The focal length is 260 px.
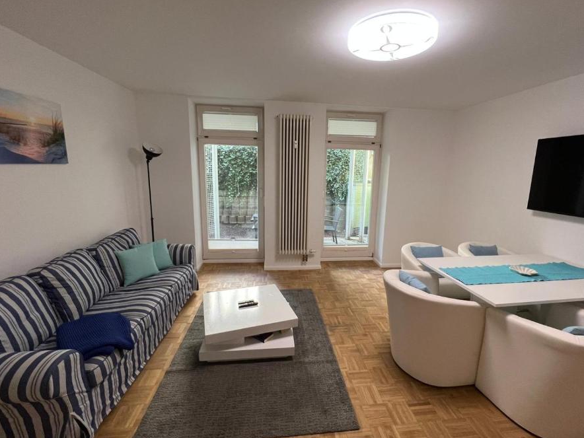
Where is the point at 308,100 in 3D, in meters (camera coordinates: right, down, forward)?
(0.24, -1.66, 3.67)

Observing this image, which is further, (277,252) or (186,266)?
(277,252)

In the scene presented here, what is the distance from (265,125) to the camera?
385 centimetres

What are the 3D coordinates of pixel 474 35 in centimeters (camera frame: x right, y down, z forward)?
(123, -123, 169)

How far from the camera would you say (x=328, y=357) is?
2.23m

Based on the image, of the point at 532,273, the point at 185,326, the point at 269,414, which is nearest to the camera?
the point at 269,414

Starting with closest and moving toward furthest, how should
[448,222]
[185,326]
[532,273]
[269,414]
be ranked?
[269,414] → [532,273] → [185,326] → [448,222]

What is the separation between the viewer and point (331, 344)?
2397 millimetres

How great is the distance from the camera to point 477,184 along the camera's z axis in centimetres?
350

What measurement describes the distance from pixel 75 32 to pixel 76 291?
1895mm

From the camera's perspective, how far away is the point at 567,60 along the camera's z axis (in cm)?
199

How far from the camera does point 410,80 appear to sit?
2643 millimetres

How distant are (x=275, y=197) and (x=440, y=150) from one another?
2.73 m

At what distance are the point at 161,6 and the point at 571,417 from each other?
3312mm

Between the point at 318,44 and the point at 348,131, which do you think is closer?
the point at 318,44

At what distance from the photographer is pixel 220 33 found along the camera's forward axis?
6.10 feet

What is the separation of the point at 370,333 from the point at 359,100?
2916mm

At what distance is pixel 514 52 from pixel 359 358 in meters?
2.71

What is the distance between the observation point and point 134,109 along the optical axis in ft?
12.1

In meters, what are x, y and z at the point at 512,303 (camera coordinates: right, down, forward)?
(1.41, 0.54, 1.61)

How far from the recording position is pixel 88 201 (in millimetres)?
2787

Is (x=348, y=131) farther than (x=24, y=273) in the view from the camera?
Yes

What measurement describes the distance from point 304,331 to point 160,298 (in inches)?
53.5
